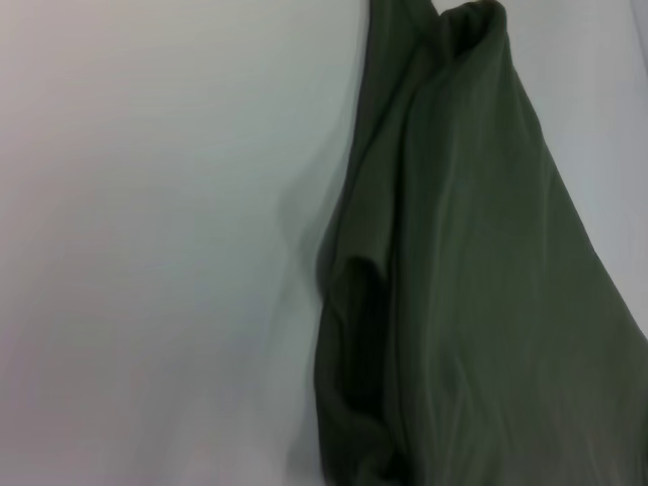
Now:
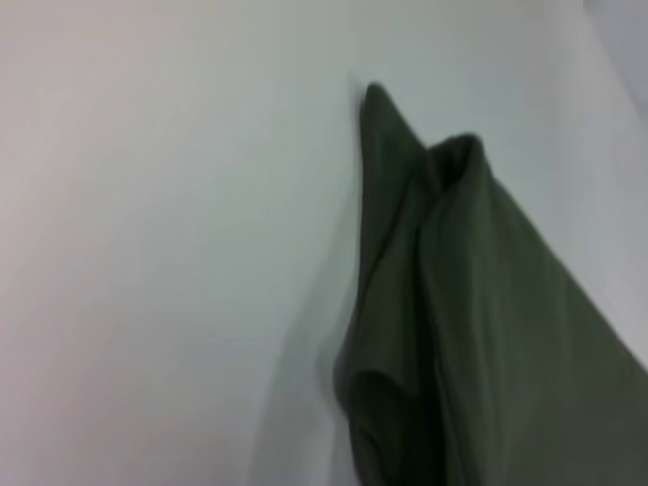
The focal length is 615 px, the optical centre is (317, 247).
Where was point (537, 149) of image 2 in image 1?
[531, 38]
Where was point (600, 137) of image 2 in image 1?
[595, 50]
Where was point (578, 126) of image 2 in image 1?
[576, 31]
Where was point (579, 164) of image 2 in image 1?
[570, 70]
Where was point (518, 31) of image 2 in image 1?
out of view
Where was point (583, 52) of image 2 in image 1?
out of view
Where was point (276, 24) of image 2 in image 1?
out of view
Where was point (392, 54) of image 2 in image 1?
out of view
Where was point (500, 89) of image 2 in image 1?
out of view
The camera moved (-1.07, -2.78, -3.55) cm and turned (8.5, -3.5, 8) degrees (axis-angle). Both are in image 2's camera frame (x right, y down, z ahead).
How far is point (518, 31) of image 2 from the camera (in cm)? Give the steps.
In image 1: out of view, so can't triangulate
Depth ≈ 57.8 cm
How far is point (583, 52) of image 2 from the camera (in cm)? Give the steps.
In image 1: out of view, so can't triangulate
Depth ≈ 81.0 cm
